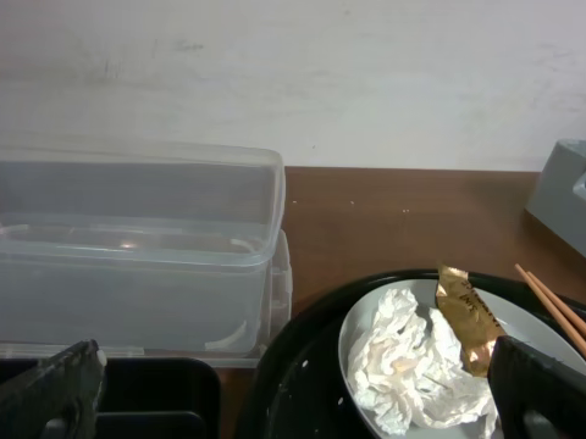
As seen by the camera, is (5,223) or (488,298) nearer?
(488,298)

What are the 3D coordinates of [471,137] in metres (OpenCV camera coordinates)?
(0.296, -0.136, 0.649)

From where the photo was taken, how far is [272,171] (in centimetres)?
38.1

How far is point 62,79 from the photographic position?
528mm

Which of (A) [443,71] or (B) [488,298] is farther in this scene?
(A) [443,71]

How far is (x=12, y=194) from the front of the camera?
0.416 m

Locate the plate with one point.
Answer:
(537, 339)

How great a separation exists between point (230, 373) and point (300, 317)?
0.222 ft

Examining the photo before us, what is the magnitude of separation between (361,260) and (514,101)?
416mm

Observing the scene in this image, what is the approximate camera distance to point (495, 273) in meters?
0.427

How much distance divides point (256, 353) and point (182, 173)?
19.8cm

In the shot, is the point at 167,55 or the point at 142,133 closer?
the point at 167,55

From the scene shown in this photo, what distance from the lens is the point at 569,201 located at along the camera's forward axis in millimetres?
491

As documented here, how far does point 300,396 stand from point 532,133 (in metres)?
0.619

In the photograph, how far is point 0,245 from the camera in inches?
9.51

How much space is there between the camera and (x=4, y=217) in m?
0.422

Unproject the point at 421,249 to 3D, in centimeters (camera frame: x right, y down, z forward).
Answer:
(15.0, 3.5, 45.8)

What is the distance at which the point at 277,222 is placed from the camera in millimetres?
279
